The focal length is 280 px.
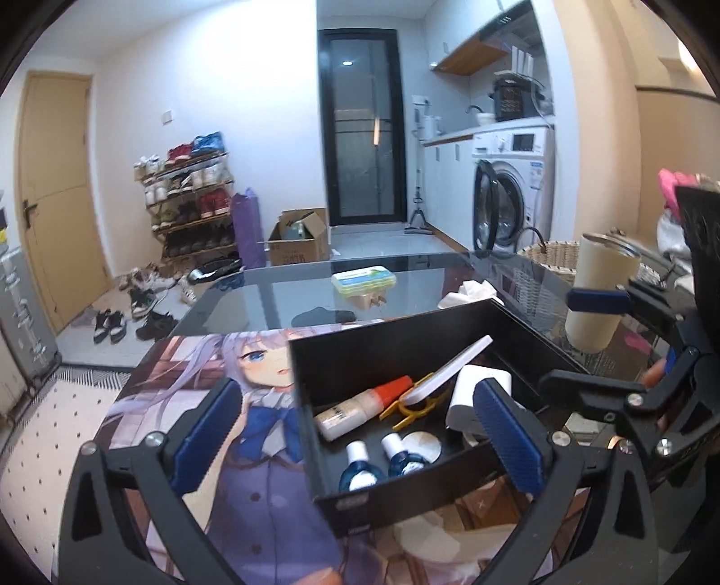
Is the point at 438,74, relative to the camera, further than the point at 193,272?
Yes

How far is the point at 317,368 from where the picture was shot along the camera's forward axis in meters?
0.200

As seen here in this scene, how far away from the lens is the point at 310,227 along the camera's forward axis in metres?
1.680

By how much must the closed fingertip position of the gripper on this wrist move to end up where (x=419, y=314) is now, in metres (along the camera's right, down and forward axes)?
(0.047, -0.023, 0.078)

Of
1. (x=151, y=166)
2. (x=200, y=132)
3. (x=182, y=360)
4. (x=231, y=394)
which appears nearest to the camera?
(x=231, y=394)

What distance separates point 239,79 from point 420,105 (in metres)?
1.662

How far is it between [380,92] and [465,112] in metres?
0.857

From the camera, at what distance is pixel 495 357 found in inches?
8.73

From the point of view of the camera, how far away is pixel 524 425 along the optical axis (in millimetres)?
71

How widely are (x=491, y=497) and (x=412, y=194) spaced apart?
8.882ft

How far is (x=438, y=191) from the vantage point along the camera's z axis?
2.200 meters

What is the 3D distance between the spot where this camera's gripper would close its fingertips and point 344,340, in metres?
0.067

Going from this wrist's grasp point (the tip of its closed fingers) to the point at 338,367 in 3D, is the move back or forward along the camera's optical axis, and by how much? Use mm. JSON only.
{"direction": "forward", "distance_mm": 74}

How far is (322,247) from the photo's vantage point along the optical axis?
1826mm

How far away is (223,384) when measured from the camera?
0.318 feet

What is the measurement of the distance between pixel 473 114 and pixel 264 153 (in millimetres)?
1936

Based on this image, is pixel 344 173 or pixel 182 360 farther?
pixel 344 173

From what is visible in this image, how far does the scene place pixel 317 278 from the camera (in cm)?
48.8

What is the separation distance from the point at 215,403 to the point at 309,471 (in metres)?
0.049

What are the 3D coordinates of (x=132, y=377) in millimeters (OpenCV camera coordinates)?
(-276, 96, 244)

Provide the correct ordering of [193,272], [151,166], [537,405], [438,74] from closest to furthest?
[537,405] < [193,272] < [151,166] < [438,74]

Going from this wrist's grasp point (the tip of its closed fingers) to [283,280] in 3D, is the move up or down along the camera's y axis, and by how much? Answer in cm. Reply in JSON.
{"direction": "up", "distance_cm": 6.9}

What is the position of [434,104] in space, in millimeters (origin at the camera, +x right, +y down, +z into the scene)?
(740, -1898, 2124)

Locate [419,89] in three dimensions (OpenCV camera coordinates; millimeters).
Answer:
(588, -2033, 2059)

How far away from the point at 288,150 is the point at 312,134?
8.21 inches

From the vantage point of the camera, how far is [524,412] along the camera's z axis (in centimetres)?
7.8
